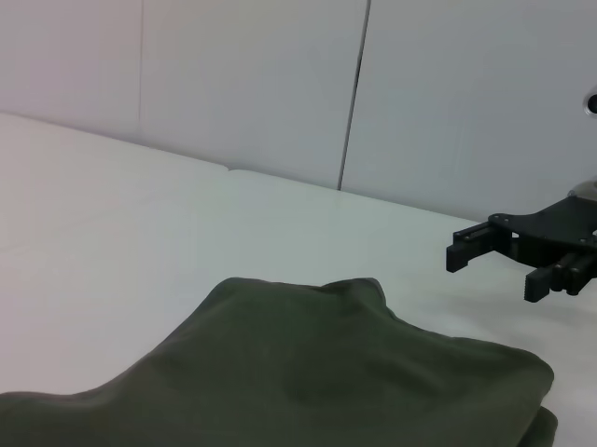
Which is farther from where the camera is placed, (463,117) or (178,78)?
(178,78)

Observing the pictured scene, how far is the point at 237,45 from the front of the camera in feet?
2.843

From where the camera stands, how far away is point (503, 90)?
74.6 cm

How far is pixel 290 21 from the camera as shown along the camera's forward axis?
2.705 feet

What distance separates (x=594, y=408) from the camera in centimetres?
40.4

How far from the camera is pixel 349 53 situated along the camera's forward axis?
80.6cm

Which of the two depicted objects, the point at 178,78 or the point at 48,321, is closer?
the point at 48,321

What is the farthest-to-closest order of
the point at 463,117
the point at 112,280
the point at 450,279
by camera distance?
the point at 463,117 > the point at 450,279 > the point at 112,280

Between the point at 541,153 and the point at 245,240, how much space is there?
0.413m

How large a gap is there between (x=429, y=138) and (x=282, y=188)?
0.728 ft

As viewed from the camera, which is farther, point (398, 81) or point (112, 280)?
point (398, 81)

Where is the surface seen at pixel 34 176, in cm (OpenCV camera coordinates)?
(-33.6, -6.6, 74.6)

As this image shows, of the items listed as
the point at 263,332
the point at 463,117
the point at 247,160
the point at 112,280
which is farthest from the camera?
the point at 247,160

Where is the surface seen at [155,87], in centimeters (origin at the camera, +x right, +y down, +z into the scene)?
(-22.6, -23.2, 94.3)

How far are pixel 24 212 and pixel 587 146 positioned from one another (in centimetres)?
67.8

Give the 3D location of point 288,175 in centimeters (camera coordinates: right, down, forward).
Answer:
(-0.6, -8.2, 89.8)

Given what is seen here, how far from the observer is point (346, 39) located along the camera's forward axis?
0.801 metres

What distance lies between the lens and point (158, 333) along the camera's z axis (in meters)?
0.422

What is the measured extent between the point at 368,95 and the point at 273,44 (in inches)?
6.42

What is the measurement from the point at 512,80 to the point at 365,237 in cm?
28.8

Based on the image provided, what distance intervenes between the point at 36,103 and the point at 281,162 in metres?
0.484

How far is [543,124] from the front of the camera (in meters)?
0.740

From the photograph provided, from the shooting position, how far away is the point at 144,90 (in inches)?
37.51
